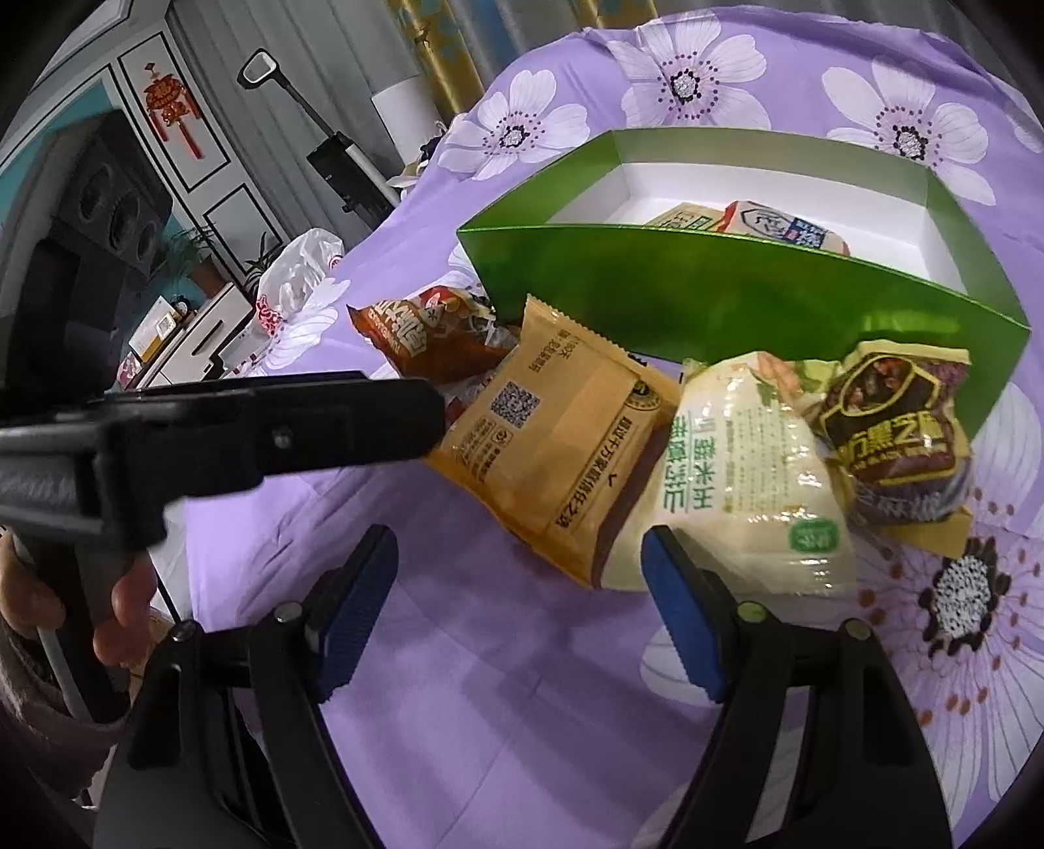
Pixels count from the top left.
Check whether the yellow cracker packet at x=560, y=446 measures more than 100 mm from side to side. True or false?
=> False.
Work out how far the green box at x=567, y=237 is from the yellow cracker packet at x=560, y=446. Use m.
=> About 0.092 m.
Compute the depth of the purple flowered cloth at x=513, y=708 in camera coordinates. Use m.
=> About 0.108 m.
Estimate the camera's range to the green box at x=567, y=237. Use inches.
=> About 6.2 in.
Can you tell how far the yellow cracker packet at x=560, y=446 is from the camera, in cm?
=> About 13.1 cm.
